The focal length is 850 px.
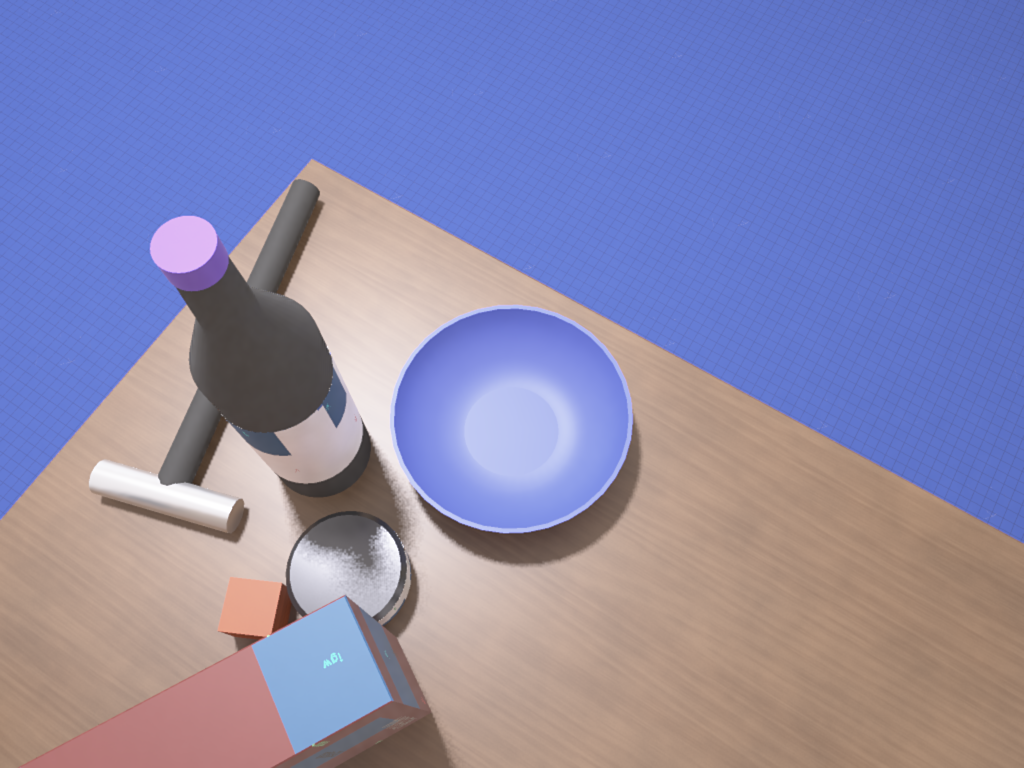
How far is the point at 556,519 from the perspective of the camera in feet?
1.97

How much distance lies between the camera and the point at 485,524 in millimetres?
603

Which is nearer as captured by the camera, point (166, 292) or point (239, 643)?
point (239, 643)

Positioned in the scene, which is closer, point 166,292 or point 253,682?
point 253,682

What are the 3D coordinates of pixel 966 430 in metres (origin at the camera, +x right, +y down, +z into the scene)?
(0.872, 0.089, 1.635)

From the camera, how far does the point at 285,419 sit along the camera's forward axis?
1.639ft

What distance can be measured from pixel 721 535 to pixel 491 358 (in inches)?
8.78

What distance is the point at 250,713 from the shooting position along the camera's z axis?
0.40 m

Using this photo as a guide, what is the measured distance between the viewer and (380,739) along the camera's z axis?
56.9 cm

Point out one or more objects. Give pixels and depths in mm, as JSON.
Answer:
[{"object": "can", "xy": [349, 565], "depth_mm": 595}, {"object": "cube", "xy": [254, 608], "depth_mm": 583}]

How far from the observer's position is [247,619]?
1.903ft

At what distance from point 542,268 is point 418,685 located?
1271 mm

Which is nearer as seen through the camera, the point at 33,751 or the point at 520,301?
the point at 33,751

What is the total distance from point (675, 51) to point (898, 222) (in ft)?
2.11

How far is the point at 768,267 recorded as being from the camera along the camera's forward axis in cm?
177.3

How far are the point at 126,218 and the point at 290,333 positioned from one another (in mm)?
1560

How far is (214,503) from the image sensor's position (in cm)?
62.1

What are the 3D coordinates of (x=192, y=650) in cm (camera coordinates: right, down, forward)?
(-22.8, 19.0, 60.7)
